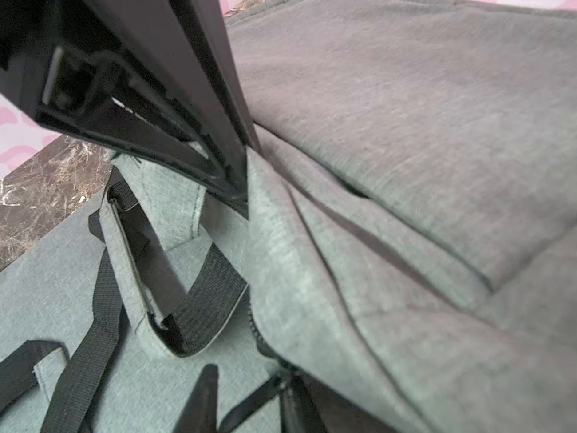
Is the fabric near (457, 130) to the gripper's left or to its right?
Right
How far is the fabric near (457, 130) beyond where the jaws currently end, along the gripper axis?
About 4.6 cm
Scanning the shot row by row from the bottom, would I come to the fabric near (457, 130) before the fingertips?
No
